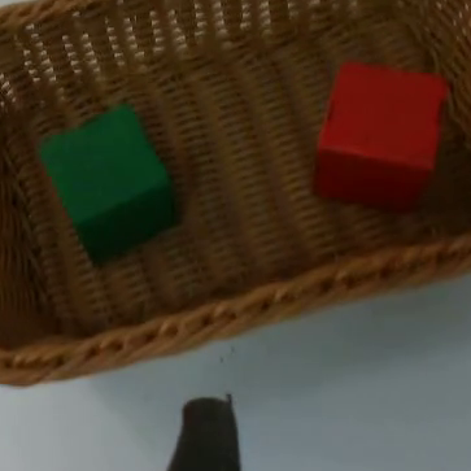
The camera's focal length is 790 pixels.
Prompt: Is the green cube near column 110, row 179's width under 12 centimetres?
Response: Yes

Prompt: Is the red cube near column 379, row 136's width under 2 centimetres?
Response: No

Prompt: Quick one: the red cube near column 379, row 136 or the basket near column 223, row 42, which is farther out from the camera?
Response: basket

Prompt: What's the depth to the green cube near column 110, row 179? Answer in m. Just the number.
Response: 0.356

